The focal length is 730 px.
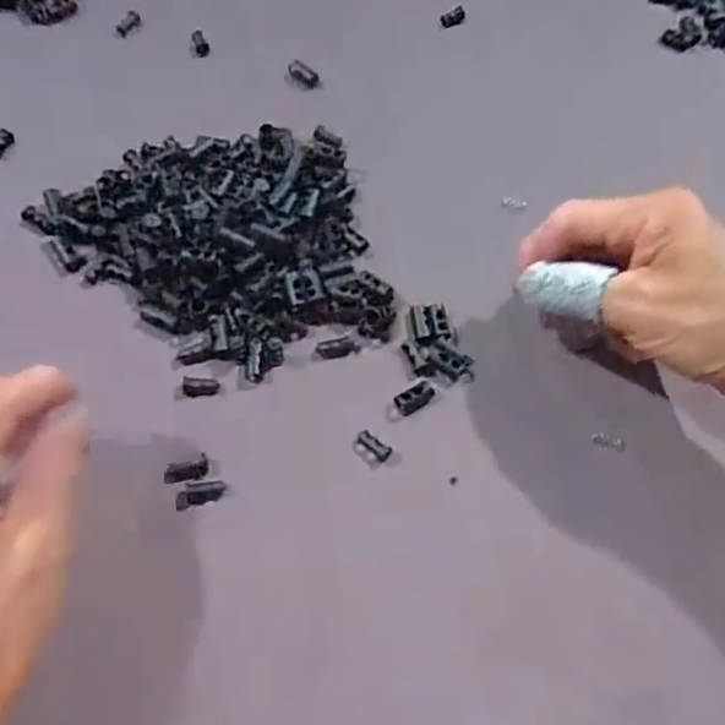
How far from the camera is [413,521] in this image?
1.041ft

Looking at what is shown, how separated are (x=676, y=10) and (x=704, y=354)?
32.9cm

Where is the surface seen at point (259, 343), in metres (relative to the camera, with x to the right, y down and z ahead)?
(-0.050, -0.009, 0.347)

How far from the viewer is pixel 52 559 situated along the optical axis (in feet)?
0.815

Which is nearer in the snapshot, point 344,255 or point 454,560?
point 454,560

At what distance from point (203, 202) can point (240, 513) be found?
15.9cm

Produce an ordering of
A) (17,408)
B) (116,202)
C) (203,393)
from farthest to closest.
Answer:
1. (116,202)
2. (203,393)
3. (17,408)

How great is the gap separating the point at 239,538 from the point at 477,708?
11.7 centimetres

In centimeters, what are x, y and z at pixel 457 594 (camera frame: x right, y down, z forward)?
(3.9, 9.6, 30.1)

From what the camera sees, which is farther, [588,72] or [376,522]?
[588,72]

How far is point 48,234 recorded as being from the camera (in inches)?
14.65

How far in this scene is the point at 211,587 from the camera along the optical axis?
0.301 metres

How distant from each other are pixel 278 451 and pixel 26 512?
0.370 feet

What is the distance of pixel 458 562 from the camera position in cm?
30.7

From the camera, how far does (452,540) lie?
0.312 m

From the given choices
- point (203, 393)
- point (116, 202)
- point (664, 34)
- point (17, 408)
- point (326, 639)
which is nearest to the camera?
point (17, 408)

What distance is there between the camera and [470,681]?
28.8 centimetres

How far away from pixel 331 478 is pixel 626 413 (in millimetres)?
145

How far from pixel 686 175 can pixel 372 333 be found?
0.859ft

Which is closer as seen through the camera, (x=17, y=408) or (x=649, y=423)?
(x=17, y=408)

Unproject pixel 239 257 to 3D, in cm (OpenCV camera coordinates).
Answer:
(-6.0, -5.1, 35.5)

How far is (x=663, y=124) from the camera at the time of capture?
18.93 inches

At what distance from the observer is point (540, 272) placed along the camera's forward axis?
0.323m
